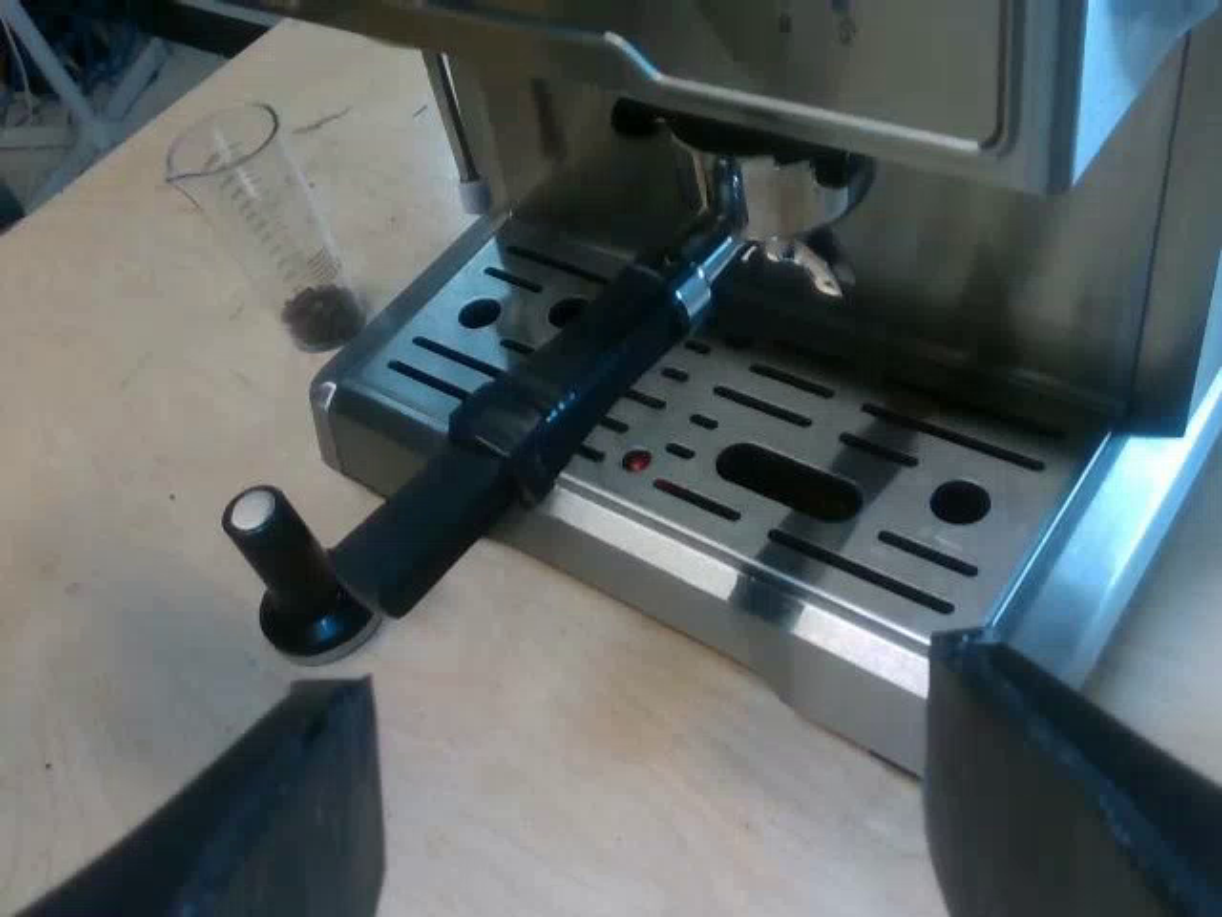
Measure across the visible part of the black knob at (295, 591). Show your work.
Actual span ≈ 7.5 cm
Edge pixels: (229, 505), (341, 652)
Span in pixels = sqrt((341 - 229)^2 + (652 - 505)^2) = 185 px
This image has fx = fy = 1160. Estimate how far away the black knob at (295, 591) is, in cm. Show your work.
Distance = focal length * actual span / span in pixels = 1160 * 7.5 / 185 = 47.0 cm
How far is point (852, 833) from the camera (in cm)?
38.6
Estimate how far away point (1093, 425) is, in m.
0.403
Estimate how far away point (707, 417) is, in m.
0.442
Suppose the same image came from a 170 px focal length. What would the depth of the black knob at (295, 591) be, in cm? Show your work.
Distance = focal length * actual span / span in pixels = 170 * 7.5 / 185 = 6.9 cm
